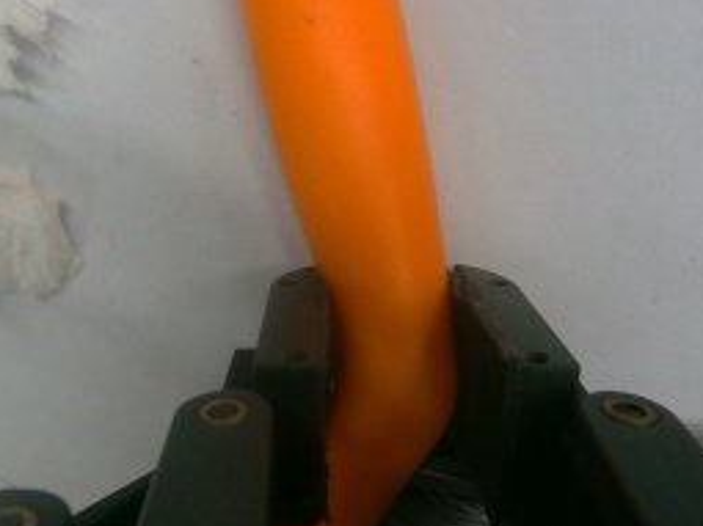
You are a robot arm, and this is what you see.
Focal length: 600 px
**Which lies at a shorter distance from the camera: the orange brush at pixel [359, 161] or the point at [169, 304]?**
Between the orange brush at pixel [359, 161] and the point at [169, 304], the one closer to the camera is the orange brush at pixel [359, 161].

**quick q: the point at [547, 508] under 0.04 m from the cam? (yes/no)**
no

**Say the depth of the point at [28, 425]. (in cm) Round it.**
Looking through the camera, the point at [28, 425] is about 11 cm away.

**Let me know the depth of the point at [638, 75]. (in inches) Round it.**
The point at [638, 75] has a depth from the camera of 4 in.

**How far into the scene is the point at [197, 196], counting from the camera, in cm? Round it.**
The point at [197, 196] appears at a camera distance of 11 cm.

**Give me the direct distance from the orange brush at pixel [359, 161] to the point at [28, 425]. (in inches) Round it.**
The segment joining the orange brush at pixel [359, 161] and the point at [28, 425] has a length of 3 in.

